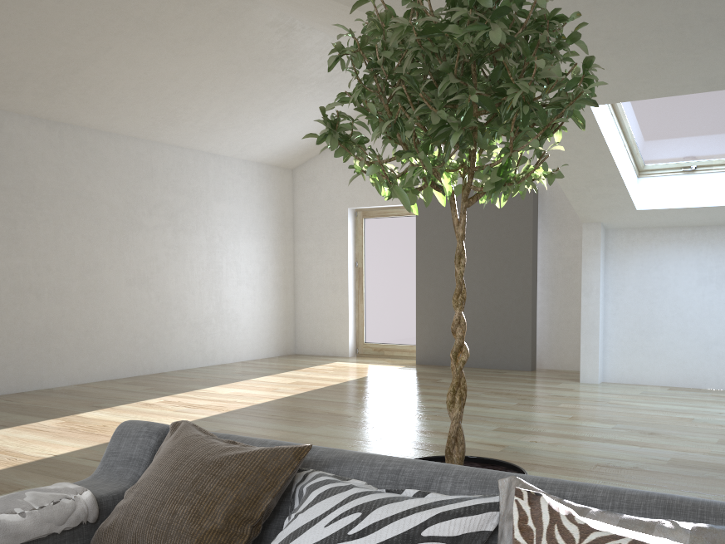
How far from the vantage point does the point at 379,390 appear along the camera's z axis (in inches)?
291

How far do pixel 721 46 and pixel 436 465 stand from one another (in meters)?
4.42

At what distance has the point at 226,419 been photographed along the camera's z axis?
5.90m

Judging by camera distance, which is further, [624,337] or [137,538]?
[624,337]

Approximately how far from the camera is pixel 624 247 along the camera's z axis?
778cm

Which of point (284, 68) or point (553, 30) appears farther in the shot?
point (284, 68)

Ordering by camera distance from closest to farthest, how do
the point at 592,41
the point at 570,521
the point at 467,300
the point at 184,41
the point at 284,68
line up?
1. the point at 570,521
2. the point at 592,41
3. the point at 184,41
4. the point at 284,68
5. the point at 467,300

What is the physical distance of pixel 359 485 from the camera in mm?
1641

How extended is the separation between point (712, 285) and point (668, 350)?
2.59 feet

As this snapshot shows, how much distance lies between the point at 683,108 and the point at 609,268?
6.77ft

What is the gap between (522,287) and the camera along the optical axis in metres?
8.94

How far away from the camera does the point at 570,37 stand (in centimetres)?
208

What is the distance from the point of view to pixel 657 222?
7485 millimetres

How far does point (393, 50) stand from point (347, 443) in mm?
3467

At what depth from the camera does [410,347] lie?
10.4 m

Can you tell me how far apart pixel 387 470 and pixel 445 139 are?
83 cm

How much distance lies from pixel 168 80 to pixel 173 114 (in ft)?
2.42

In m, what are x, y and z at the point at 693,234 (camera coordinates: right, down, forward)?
(3.36, -0.38, 7.40)

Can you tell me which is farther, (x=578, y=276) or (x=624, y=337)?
(x=578, y=276)

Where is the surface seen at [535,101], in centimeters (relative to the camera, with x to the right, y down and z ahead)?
(44, -43, 191)

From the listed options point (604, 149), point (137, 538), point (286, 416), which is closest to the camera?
point (137, 538)

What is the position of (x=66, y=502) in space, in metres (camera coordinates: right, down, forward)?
(-0.76, 0.59, 1.88)

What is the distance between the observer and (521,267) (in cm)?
896
